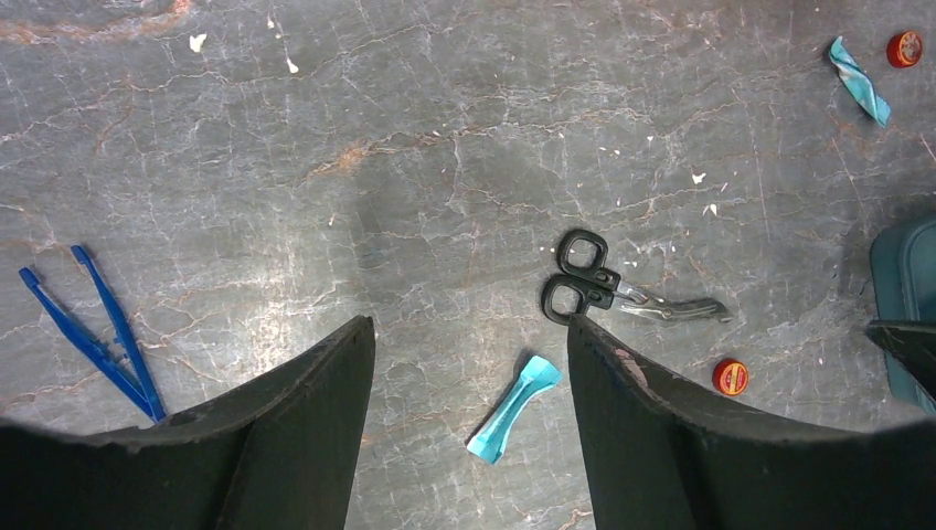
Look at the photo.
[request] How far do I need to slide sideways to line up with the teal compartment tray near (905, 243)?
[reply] Right: 33.3cm
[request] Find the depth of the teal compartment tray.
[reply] 36.2cm
